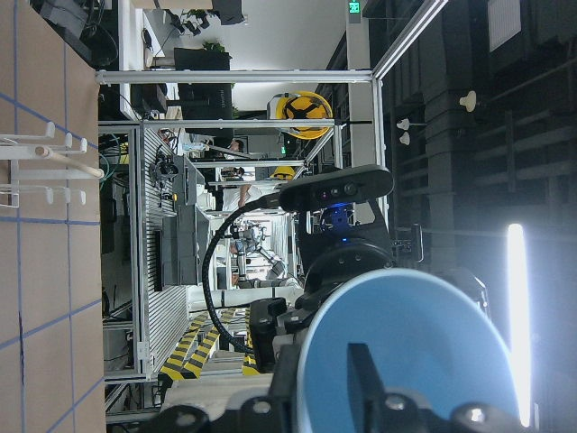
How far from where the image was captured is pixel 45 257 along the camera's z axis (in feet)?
3.111

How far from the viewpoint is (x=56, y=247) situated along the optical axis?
99.9 centimetres

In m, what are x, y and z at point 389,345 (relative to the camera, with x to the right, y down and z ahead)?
(0.042, 0.057, 0.188)

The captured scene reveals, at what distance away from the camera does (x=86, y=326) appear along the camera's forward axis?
1133mm

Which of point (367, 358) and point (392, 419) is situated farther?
point (367, 358)

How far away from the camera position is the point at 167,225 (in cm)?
201.4

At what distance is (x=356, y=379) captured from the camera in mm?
129

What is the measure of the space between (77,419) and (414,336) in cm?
113.3

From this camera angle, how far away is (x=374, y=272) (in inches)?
7.27

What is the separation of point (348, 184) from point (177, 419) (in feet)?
0.758

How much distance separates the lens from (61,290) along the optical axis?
101.1 cm

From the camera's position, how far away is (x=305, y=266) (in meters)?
0.299

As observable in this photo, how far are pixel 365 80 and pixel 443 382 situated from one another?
4.466 ft

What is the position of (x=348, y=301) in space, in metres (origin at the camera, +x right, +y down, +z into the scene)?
(0.023, 0.037, 0.181)

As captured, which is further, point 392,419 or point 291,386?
point 291,386

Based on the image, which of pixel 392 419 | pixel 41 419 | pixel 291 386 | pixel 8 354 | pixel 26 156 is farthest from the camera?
pixel 41 419

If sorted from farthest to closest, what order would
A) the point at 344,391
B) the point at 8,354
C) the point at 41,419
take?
the point at 41,419, the point at 8,354, the point at 344,391

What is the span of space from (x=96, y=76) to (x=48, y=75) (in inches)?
11.13

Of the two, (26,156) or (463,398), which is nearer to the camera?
(463,398)

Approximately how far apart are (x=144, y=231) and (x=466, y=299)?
176.4 centimetres

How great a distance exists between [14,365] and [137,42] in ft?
5.899

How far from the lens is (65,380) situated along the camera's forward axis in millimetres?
999

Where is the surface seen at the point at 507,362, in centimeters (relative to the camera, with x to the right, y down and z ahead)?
(8.4, 5.8, 16.7)
